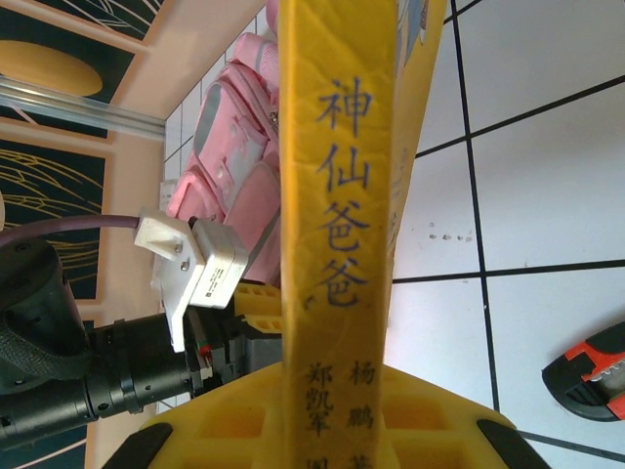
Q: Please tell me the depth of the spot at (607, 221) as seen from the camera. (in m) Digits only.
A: 0.211
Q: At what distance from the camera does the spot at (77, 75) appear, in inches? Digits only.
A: 28.5
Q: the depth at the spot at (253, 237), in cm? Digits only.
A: 38.5
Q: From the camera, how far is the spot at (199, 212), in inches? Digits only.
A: 21.8
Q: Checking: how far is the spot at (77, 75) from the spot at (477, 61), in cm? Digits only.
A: 74.0
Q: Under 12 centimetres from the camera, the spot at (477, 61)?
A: nope
